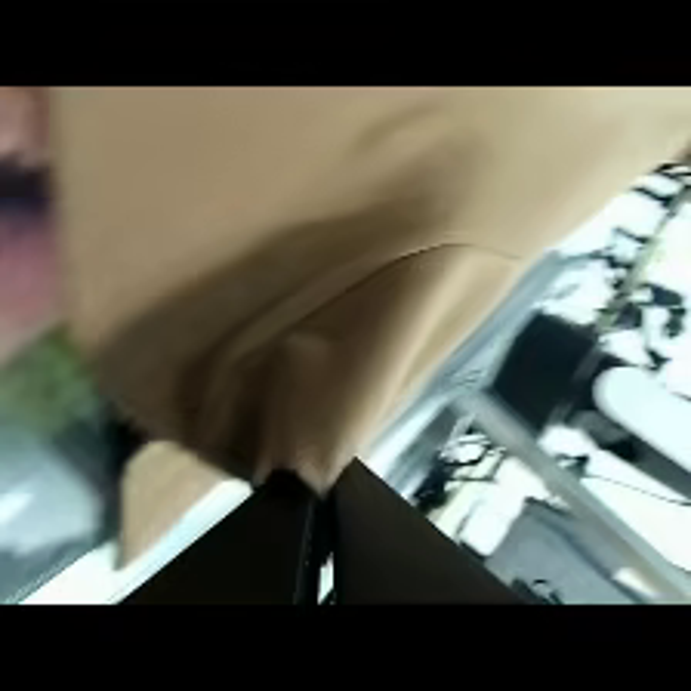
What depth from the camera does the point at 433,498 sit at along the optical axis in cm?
74.0

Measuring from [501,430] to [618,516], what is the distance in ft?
0.307

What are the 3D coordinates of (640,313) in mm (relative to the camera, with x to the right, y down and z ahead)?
(1145, -156, 2662)

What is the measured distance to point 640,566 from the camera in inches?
18.01

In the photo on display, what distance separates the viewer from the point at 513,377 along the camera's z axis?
68.4 centimetres

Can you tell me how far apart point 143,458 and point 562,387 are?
50.9cm

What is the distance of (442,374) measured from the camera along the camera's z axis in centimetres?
55.2

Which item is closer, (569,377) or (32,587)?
(32,587)

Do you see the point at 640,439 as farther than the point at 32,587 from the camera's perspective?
Yes

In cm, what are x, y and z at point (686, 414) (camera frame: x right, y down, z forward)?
(31.4, 5.1, 63.8)

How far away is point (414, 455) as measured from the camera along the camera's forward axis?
2.156 feet

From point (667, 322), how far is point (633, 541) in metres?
2.460

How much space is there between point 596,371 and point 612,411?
0.038 m

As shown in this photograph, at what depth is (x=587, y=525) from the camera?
18.80 inches

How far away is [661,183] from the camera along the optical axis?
2.512m

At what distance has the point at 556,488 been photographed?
19.30 inches

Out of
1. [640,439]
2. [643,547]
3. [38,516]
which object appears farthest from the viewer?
[640,439]

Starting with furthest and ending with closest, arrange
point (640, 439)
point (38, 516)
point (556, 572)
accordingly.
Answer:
point (556, 572), point (640, 439), point (38, 516)

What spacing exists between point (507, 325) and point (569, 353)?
0.224 ft

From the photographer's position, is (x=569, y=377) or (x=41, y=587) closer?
(x=41, y=587)

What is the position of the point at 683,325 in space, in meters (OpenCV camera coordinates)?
(1.308, -0.112, 2.678)

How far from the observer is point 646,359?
252.2 centimetres

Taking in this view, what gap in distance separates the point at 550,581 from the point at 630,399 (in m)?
1.084
